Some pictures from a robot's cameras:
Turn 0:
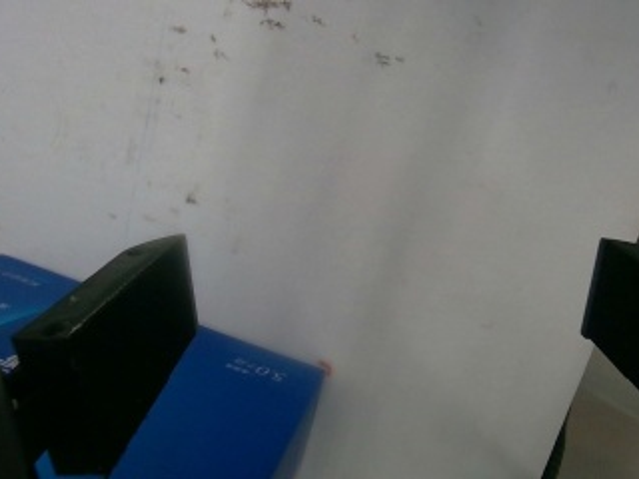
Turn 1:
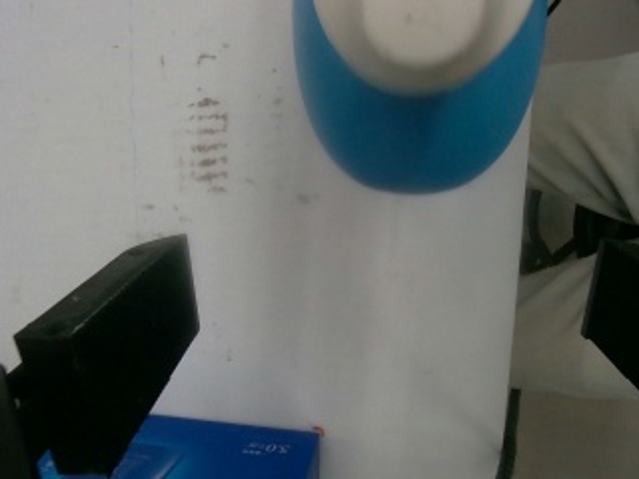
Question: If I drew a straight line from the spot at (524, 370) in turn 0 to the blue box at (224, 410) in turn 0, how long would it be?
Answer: My estimate is 169 millimetres.

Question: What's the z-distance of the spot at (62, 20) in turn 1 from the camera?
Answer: Looks like 346 millimetres.

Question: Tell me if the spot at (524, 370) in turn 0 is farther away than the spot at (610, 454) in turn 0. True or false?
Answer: false

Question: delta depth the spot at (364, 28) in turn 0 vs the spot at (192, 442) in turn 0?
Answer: by 54 millimetres

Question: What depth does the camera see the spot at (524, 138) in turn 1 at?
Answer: Looks like 302 millimetres.

